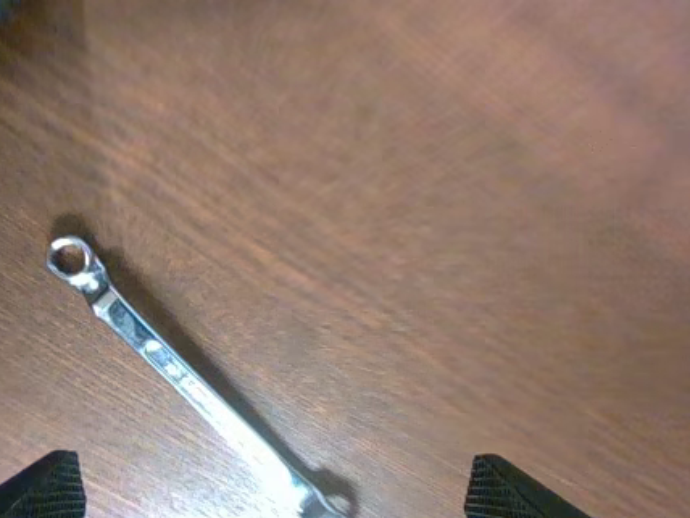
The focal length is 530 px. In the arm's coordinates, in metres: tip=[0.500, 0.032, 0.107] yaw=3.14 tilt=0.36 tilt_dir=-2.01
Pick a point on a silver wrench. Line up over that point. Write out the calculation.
Silver wrench: at (73, 263)
Going straight down, the gripper lands at: (230, 349)
Offset right in the image ≈ -0.057 m
Offset up in the image ≈ 0.033 m
Image right, in the arm's axes = (cos(yaw), sin(yaw)) = (cos(3.14), sin(3.14)) = (-1.000, 0.002)
Image up, in the arm's axes = (-sin(yaw), cos(yaw)) = (-0.002, -1.000)
Move = offset right · image right + offset up · image up = -0.057 · (-1.000, 0.002) + 0.033 · (-0.002, -1.000) = (0.057, -0.033) m
Goal = tip + move = (0.500, 0.032) + (0.057, -0.033) = (0.557, -0.001) m
Length of the move = √(0.057² + (-0.033)²) = 0.066 m
Lined up already (within 0.02 m)? 0.066 ≥ 0.02, so no
